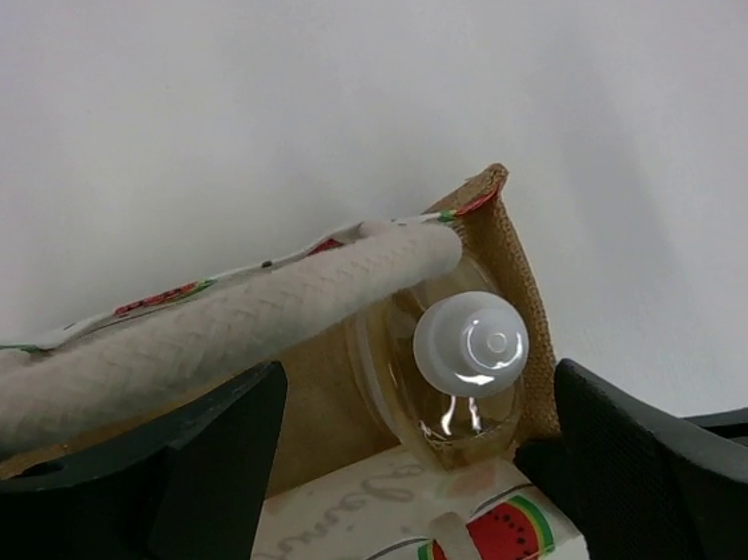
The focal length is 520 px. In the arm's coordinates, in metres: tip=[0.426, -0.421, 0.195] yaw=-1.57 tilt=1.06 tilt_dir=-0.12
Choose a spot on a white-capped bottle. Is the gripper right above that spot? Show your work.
White-capped bottle: at (469, 343)
Where the gripper would land: (402, 376)
Error right in the image: about 0.011 m
Error up in the image: about 0.007 m
Image right, in the arm's axes = (cos(yaw), sin(yaw)) = (cos(-1.57), sin(-1.57)) = (0.001, -1.000)
Image up, in the arm's axes = (-sin(yaw), cos(yaw)) = (1.000, 0.001)
Move = error right * image right + error up * image up = 0.011 * (0.001, -1.000) + 0.007 * (1.000, 0.001) = (0.007, -0.011) m
Goal = tip + move = (0.426, -0.421) + (0.007, -0.011) = (0.433, -0.432) m
Length of the move = sqrt(0.007^2 + (-0.011)^2) = 0.013 m
Lined up (within 0.02 m)? 0.013 < 0.02, so yes
